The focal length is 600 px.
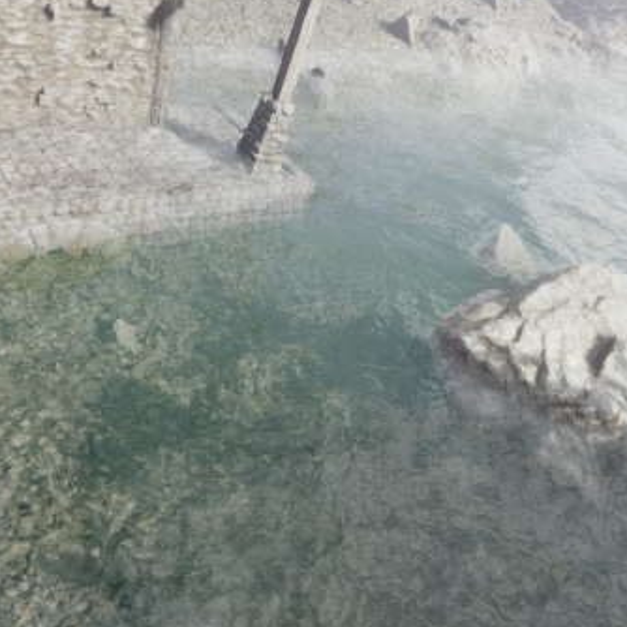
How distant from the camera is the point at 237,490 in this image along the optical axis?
8.27 meters

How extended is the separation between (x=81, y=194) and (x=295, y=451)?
5.75 metres

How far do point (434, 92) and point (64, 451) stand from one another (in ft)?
60.3

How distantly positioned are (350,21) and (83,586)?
835 inches

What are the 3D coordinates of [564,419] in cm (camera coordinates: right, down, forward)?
(385, 170, 1016)

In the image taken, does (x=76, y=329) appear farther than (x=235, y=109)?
No

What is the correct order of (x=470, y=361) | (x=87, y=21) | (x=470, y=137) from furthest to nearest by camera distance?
(x=470, y=137), (x=87, y=21), (x=470, y=361)

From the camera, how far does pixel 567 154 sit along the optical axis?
22.6m

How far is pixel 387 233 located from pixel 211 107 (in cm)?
548

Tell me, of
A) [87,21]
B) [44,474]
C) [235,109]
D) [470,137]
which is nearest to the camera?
[44,474]

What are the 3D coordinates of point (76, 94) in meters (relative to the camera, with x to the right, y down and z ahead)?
(-4.85, -4.43, 11.74)

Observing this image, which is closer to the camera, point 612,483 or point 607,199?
point 612,483

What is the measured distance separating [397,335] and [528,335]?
7.94 feet

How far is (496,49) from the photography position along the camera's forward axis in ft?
79.4

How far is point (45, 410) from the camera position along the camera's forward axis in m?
8.10

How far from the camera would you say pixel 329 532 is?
8.30 metres

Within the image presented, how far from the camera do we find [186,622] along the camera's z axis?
670cm

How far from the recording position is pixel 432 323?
1290 cm

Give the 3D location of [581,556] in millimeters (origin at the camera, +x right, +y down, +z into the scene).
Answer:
(3879, 3641, 9536)

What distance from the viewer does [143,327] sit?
32.6 feet

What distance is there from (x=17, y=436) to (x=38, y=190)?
4.54 meters

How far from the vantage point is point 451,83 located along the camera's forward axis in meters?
22.8

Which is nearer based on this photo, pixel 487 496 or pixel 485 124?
pixel 487 496
